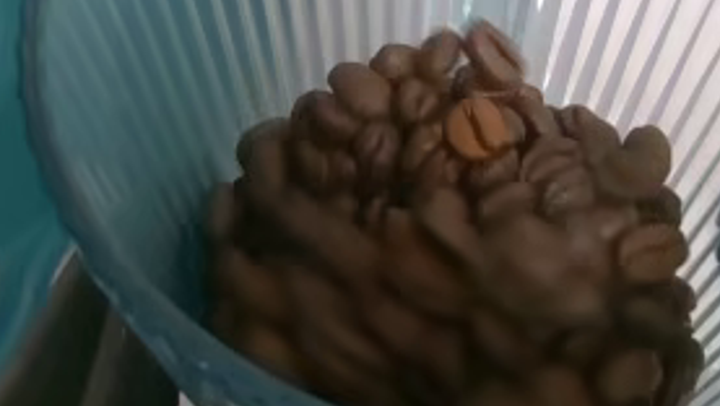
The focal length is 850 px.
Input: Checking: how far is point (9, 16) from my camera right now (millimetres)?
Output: I'd estimate 226 millimetres.
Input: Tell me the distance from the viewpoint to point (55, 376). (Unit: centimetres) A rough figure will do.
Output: Roughly 9 centimetres.
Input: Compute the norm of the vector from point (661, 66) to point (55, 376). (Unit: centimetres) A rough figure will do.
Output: About 10 centimetres, straight-line.
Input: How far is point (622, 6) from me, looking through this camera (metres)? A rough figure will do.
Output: 0.14 metres from the camera.
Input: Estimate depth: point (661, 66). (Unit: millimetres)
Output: Close to 135 millimetres.
